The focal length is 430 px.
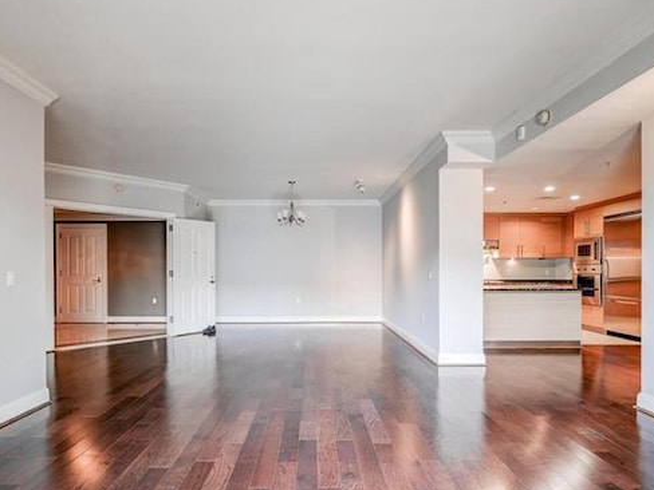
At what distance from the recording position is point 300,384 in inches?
169

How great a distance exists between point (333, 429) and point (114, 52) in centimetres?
311

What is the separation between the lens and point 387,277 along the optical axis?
28.8 ft

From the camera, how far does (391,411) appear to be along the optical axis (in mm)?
3487

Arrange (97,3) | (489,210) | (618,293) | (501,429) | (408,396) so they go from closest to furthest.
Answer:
(97,3), (501,429), (408,396), (618,293), (489,210)

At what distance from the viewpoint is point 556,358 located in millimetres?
5734

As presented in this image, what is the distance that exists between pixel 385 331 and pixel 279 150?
4.20 m

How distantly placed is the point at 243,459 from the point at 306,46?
107 inches

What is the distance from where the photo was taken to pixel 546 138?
414 centimetres

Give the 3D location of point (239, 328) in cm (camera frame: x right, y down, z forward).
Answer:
(-174, 166, 848)

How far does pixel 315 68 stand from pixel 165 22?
3.64 feet

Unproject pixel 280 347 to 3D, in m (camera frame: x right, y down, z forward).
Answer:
(-0.69, 1.54, 6.41)

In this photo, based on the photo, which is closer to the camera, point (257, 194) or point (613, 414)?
point (613, 414)

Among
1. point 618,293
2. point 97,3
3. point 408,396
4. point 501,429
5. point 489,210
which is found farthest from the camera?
point 489,210

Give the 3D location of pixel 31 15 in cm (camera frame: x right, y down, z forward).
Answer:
(-180, -139, 265)

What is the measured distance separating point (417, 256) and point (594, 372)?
257cm

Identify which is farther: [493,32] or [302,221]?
[302,221]

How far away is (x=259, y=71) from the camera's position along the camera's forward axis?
11.1 feet

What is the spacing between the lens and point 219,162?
246 inches

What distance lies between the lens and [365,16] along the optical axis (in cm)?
268

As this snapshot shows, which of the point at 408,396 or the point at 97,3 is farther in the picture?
the point at 408,396

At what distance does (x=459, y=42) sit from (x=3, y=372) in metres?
4.11

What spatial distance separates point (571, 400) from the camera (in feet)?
12.6
